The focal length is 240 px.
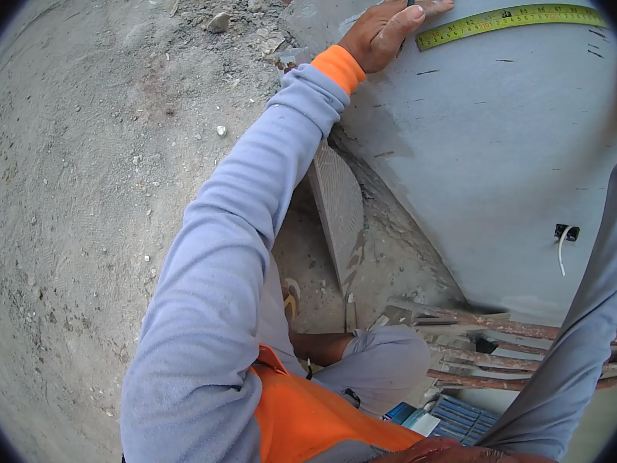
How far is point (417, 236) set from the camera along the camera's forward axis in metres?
0.822

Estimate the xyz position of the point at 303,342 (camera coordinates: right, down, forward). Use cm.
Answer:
(-1.3, 29.9, 59.0)

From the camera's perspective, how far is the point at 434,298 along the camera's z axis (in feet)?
4.456

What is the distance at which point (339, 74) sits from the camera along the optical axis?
0.684ft

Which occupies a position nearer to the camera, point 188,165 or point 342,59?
point 342,59

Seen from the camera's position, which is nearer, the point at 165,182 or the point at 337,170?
the point at 165,182

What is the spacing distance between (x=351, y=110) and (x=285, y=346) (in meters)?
0.457

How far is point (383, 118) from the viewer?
372mm

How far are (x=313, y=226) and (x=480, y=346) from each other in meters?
1.760

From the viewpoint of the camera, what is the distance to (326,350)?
0.535m

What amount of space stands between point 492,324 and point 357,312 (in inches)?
23.05

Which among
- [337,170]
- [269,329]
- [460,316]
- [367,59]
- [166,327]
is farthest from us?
[460,316]

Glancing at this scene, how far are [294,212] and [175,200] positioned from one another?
499mm

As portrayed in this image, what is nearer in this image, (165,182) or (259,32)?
(165,182)

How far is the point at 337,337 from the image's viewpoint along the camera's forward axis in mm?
542

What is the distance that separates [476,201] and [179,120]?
0.552 m

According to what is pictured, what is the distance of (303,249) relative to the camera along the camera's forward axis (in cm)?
77.1

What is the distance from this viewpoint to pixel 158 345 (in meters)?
0.126

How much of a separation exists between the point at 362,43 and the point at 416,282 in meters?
1.266

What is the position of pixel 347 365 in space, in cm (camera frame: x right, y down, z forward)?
(8.7, 29.9, 46.5)

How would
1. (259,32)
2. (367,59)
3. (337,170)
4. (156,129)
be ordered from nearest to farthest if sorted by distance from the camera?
(367,59)
(156,129)
(259,32)
(337,170)

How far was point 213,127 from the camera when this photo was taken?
260mm

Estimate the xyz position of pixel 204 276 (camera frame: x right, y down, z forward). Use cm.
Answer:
(-8.4, 3.6, 17.5)
